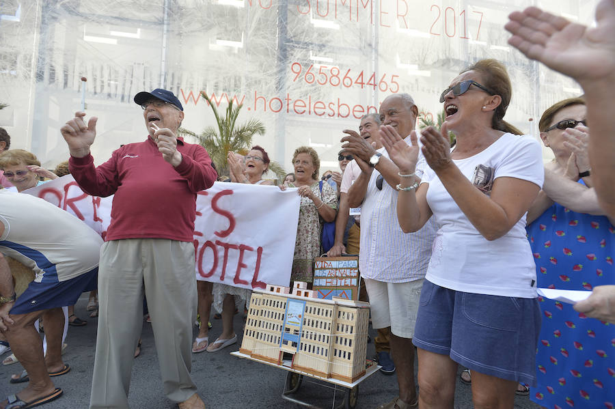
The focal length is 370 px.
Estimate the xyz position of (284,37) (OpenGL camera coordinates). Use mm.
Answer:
(-992, 7223, -15852)

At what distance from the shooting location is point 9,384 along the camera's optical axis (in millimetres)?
2807

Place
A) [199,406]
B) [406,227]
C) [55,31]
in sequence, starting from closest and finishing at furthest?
[406,227] → [199,406] → [55,31]

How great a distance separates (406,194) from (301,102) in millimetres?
14731

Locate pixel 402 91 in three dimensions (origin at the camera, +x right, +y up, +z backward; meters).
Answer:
(4.33, 5.15, -16.61)

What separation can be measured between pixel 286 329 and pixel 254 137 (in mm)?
13759

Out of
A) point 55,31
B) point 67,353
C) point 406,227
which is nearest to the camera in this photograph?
point 406,227

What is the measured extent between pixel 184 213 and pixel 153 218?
192mm

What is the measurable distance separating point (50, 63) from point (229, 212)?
15.0m

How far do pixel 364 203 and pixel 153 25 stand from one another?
1619cm

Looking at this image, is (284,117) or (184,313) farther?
(284,117)

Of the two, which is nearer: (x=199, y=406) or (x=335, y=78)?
(x=199, y=406)

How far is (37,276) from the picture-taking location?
2.72 meters

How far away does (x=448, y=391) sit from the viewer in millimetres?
1489

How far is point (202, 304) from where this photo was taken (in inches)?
145

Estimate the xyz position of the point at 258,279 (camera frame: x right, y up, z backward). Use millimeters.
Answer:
(-466, -717, -3490)

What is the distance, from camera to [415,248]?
2.29 metres

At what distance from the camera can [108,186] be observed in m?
2.52

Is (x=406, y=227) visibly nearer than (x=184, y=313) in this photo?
Yes

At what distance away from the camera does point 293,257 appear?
3484mm

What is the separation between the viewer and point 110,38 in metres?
14.9

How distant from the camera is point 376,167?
2201 mm

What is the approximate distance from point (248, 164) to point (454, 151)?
108 inches
